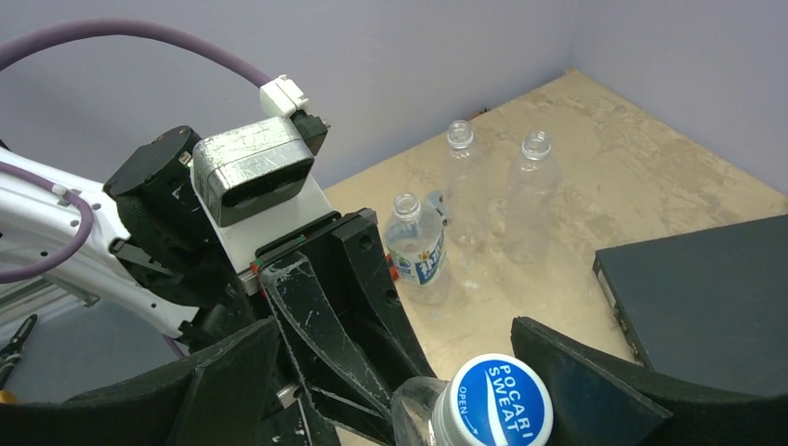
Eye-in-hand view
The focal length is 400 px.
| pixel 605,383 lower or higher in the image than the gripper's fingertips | Lower. |
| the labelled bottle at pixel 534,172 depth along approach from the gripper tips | 30.7 cm. |
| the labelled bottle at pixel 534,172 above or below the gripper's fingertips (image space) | Above. |
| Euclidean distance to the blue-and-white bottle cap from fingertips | 4.8 cm. |
